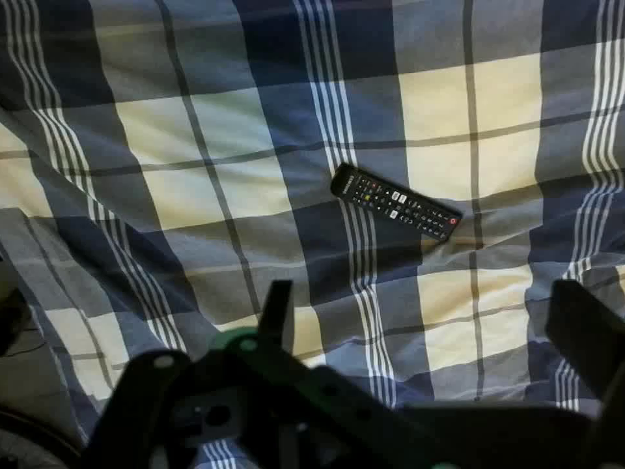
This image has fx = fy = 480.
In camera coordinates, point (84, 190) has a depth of 22.3 inches.
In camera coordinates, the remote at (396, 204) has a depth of 23.5 inches.
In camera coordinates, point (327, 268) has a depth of 25.2 inches.
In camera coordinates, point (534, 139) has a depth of 21.8 inches.
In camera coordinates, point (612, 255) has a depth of 25.3 inches.
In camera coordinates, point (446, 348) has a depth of 27.6 inches.
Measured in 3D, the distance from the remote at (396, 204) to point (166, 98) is 11.6 inches.
